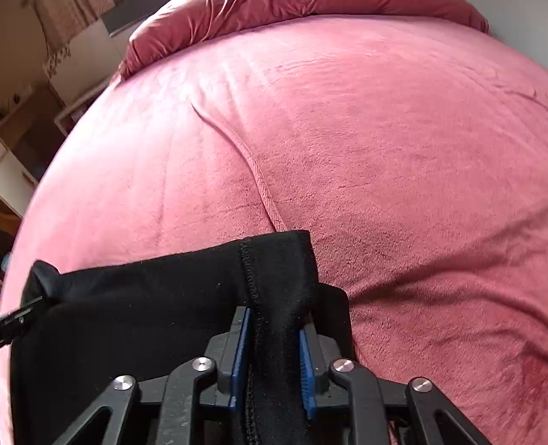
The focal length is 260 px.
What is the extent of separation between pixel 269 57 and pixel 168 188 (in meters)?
0.375

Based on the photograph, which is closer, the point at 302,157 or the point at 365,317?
the point at 365,317

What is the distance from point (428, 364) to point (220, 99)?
0.409 m

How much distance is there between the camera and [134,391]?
5.6 cm

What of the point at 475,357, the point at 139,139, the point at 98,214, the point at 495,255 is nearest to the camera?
the point at 475,357

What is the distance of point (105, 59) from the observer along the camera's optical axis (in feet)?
3.843

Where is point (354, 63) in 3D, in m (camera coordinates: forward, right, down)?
(0.373, 0.136, -0.277)

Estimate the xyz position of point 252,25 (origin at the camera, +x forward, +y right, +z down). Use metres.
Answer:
(0.731, -0.074, -0.706)

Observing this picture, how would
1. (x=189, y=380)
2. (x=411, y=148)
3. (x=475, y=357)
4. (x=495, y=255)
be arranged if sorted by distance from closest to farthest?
(x=189, y=380)
(x=475, y=357)
(x=495, y=255)
(x=411, y=148)

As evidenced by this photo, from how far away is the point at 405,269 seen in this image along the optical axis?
0.158 metres

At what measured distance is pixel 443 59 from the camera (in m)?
0.369

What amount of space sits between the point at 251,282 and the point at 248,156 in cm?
16.5

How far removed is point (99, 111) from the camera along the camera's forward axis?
60.1cm

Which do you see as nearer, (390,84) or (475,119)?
(475,119)

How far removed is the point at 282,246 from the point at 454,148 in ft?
0.726

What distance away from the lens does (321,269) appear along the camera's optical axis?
0.564 ft

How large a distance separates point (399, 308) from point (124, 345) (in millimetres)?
187

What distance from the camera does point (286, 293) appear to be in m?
0.115

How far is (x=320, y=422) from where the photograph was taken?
2.29 inches

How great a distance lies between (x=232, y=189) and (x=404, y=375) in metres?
0.204

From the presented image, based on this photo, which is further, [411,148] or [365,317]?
[411,148]

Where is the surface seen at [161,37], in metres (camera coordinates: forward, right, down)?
(0.699, -0.397, -0.678)

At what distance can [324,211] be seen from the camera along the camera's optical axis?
0.651 feet
